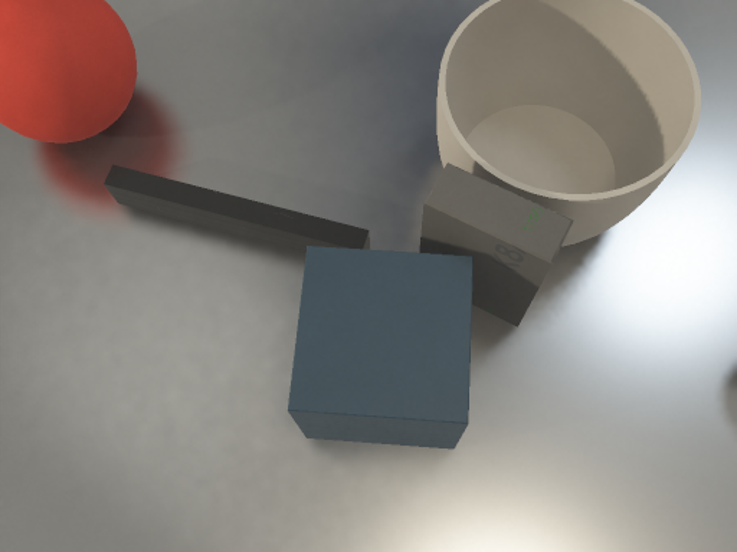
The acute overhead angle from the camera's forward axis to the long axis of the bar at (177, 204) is 69°.
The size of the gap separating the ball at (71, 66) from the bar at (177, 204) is 1.6 cm.
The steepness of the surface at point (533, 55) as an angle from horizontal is 80°.
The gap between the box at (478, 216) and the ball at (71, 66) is 14.0 cm.
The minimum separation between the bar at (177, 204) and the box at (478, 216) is 2.2 cm.
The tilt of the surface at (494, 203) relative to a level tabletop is 0°.
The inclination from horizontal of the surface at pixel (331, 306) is 0°.
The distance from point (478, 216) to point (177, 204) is 13.0 cm.
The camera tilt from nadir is 21°.
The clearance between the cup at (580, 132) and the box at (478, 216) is 0.4 cm.
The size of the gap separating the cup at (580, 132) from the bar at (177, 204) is 3.7 cm.
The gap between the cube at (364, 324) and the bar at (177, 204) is 1.5 cm.
